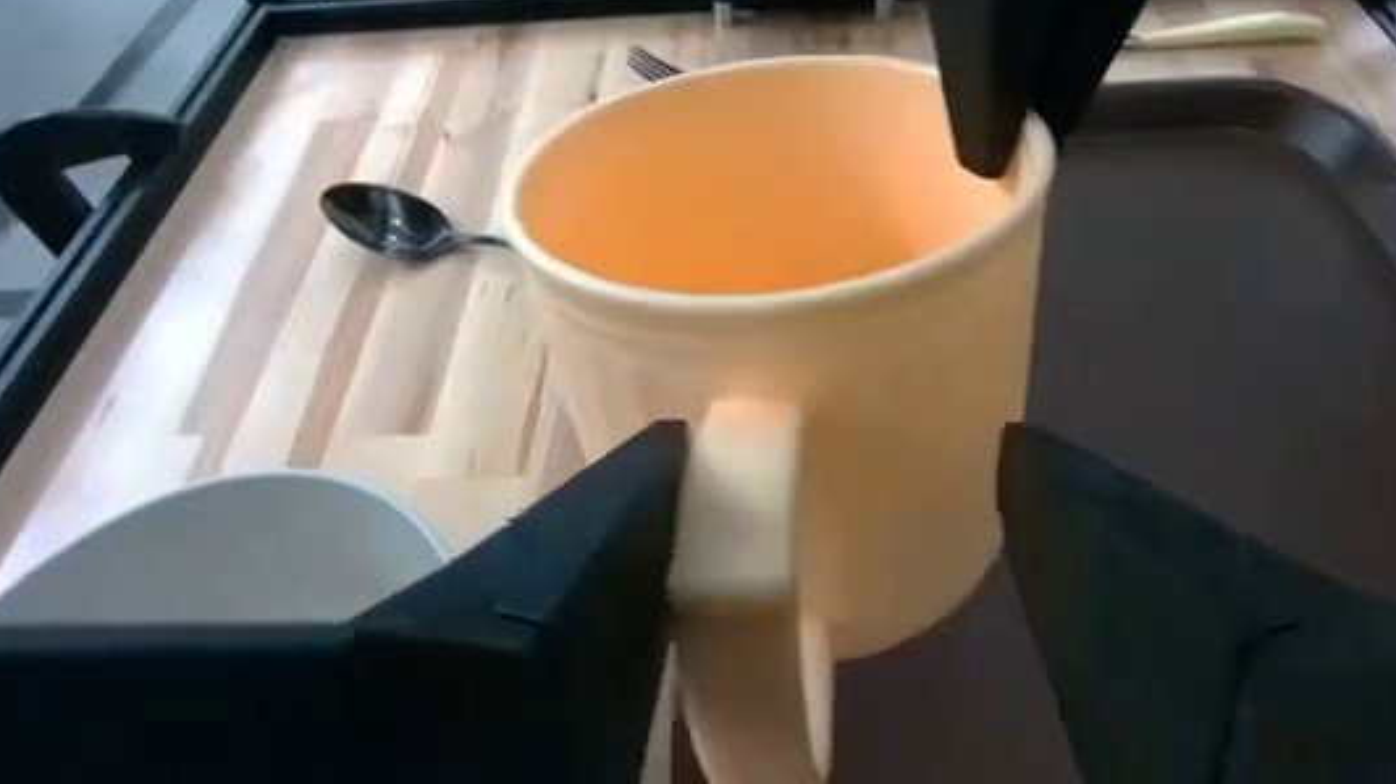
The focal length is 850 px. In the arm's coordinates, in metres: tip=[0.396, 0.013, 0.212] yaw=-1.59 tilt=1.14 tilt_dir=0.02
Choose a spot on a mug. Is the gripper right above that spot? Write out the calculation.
Mug: at (801, 339)
Going straight down, the gripper lands at: (859, 508)
Error right in the image: about -0.006 m
Error up in the image: about 0.009 m
Image right, in the arm's axes = (cos(yaw), sin(yaw)) = (cos(-1.59), sin(-1.59)) = (-0.019, -1.000)
Image up, in the arm's axes = (-sin(yaw), cos(yaw)) = (1.000, -0.019)
Move = error right * image right + error up * image up = -0.006 * (-0.019, -1.000) + 0.009 * (1.000, -0.019) = (0.009, 0.006) m
Target = tip + move = (0.396, 0.013) + (0.009, 0.006) = (0.405, 0.019) m
Distance to move = sqrt(0.009^2 + 0.006^2) = 0.011 m
Lined up (within 0.02 m)? 0.011 < 0.02, so yes
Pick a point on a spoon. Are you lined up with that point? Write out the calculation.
Spoon: at (402, 224)
Going straight down, the gripper lands at: (859, 508)
Error right in the image: about -0.217 m
Error up in the image: about 0.277 m
Image right, in the arm's axes = (cos(yaw), sin(yaw)) = (cos(-1.59), sin(-1.59)) = (-0.019, -1.000)
Image up, in the arm's axes = (-sin(yaw), cos(yaw)) = (1.000, -0.019)
Move = error right * image right + error up * image up = -0.217 * (-0.019, -1.000) + 0.277 * (1.000, -0.019) = (0.281, 0.212) m
Target = tip + move = (0.396, 0.013) + (0.281, 0.212) = (0.677, 0.225) m
Distance to move = sqrt(0.281^2 + 0.212^2) = 0.352 m
Lined up (within 0.02 m)? 0.352 >= 0.02, so no
